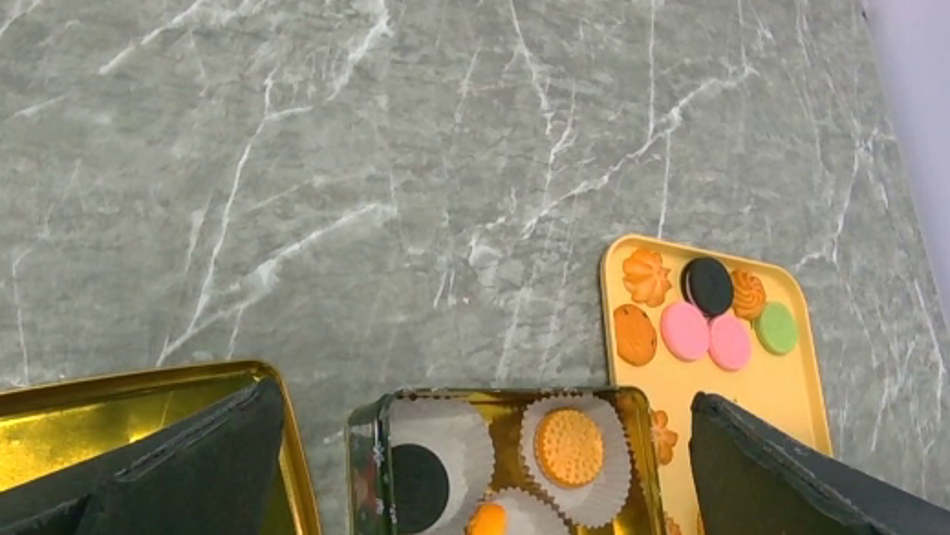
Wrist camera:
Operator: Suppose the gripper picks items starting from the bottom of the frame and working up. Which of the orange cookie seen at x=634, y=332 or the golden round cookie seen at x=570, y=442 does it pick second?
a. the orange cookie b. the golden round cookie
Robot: a. the orange cookie
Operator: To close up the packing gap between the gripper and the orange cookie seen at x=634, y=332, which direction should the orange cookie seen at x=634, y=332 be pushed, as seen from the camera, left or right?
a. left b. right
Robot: a. left
